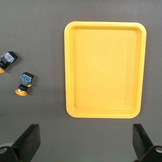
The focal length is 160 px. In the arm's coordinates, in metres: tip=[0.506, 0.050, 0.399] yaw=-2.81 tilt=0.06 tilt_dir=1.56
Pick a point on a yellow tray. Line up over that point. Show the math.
Yellow tray: at (105, 68)
Going straight down, the gripper lands at: (91, 70)
Offset right in the image ≈ 0.047 m
Offset up in the image ≈ 0.005 m
Image right, in the arm's axes = (cos(yaw), sin(yaw)) = (cos(-2.81), sin(-2.81)) = (-0.946, -0.326)
Image up, in the arm's axes = (-sin(yaw), cos(yaw)) = (0.326, -0.946)
Move = offset right × image right + offset up × image up = 0.047 × (-0.946, -0.326) + 0.005 × (0.326, -0.946) = (-0.043, -0.020) m
Target = tip + move = (0.506, 0.050) + (-0.043, -0.020) = (0.463, 0.030) m
Distance to move = √((-0.043)² + (-0.020)²) = 0.047 m
Lined up already (within 0.02 m)? 0.047 ≥ 0.02, so no
